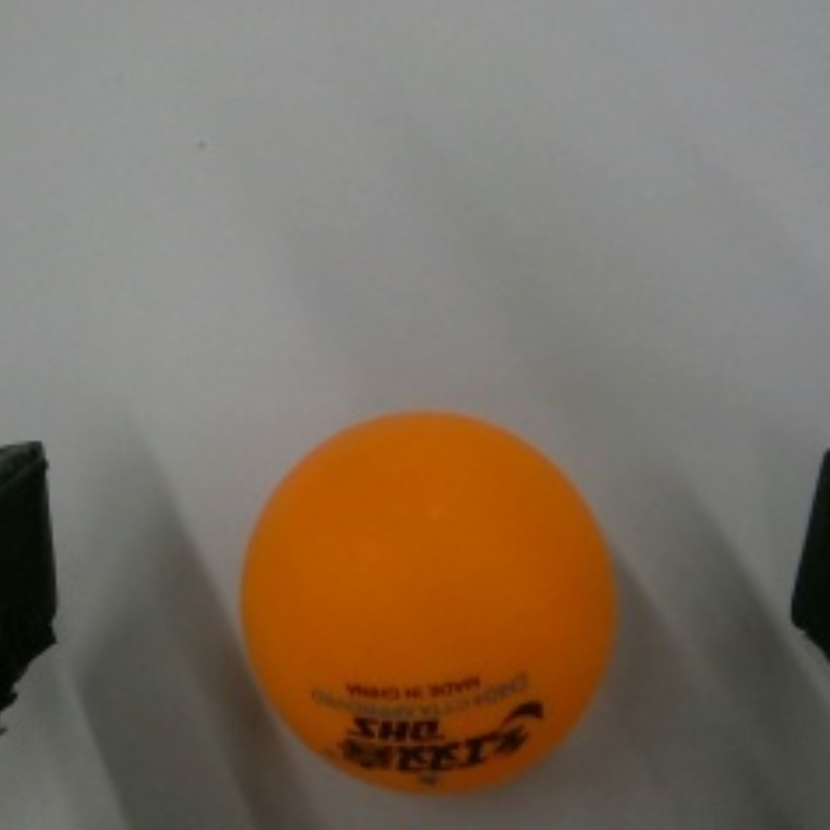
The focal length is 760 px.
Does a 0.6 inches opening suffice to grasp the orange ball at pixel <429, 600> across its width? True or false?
false
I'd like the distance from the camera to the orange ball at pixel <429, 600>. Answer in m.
0.067 meters
